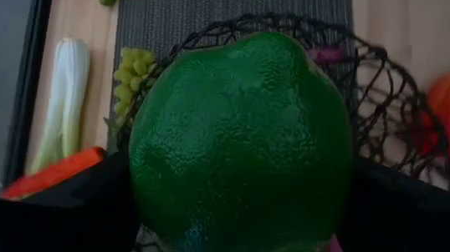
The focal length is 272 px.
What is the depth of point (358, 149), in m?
0.323
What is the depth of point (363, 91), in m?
0.320
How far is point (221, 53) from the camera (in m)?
0.075
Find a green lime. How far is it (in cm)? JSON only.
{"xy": [239, 143], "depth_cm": 6.4}
